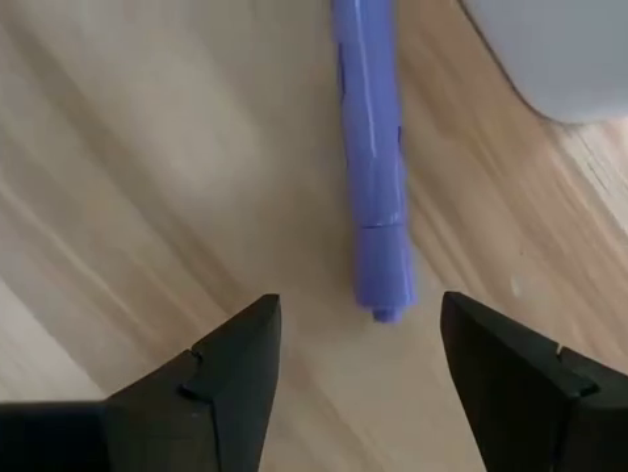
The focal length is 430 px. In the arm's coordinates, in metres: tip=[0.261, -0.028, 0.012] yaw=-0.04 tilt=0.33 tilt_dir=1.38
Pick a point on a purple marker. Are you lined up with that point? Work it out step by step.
Purple marker: at (371, 172)
Where the gripper would land: (356, 295)
Gap right in the picture ~ 0.004 m
Gap up in the picture ~ 0.036 m
Picture right, in the arm's axes = (cos(yaw), sin(yaw)) = (cos(-0.04), sin(-0.04)) = (0.999, -0.040)
Picture up, in the arm's axes = (-sin(yaw), cos(yaw)) = (0.040, 0.999)
Move = gap right * picture right + gap up * picture up = 0.004 * (0.999, -0.040) + 0.036 * (0.040, 0.999) = (0.005, 0.036) m
Target = tip + move = (0.261, -0.028) + (0.005, 0.036) = (0.266, 0.008) m
Length of the move = sqrt(0.005**2 + 0.036**2) = 0.036 m
Lined up (within 0.02 m)? 0.036 >= 0.02, so no
